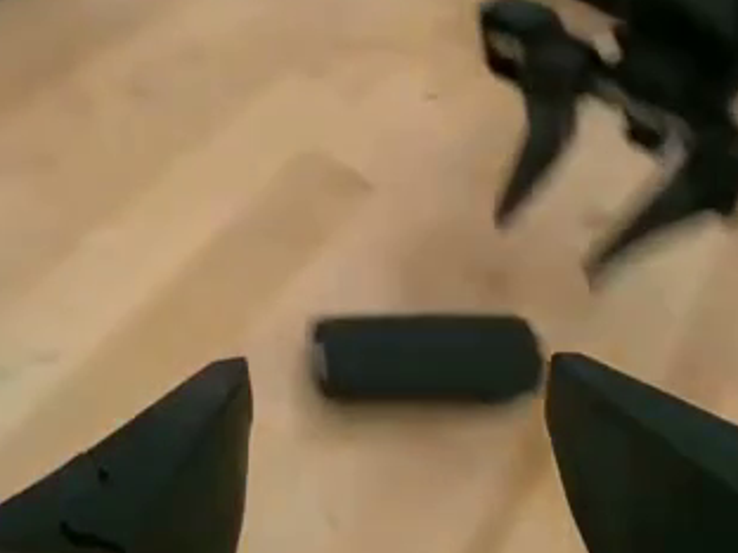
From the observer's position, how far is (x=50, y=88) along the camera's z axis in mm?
439

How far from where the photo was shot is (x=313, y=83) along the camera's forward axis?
19.24 inches

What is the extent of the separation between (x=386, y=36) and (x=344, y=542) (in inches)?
13.88

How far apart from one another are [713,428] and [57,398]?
305 mm

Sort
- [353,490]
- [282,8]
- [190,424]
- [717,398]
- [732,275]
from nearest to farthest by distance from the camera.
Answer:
[190,424]
[353,490]
[717,398]
[732,275]
[282,8]

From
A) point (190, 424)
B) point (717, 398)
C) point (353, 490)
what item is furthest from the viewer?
point (717, 398)

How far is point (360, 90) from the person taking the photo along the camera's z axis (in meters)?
0.495

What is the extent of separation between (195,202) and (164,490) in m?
0.358

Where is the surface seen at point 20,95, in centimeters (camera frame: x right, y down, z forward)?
(-20.3, -10.5, 42.9)

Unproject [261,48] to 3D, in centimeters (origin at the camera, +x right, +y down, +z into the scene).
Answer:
(-7.2, -15.1, 49.9)

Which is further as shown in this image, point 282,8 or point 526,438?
point 282,8

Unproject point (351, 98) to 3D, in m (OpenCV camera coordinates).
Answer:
(-0.012, -0.115, 0.488)

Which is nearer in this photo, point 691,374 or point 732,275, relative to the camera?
point 691,374

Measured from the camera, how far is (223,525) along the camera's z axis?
0.090m

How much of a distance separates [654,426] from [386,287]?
0.325m

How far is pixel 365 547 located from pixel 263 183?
0.673ft

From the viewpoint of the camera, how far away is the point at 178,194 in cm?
41.2

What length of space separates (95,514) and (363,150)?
41.2 centimetres

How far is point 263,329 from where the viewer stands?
374 millimetres

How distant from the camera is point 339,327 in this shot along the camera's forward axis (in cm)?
35.3

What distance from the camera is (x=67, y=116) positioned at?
0.429 m

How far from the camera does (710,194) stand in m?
0.324
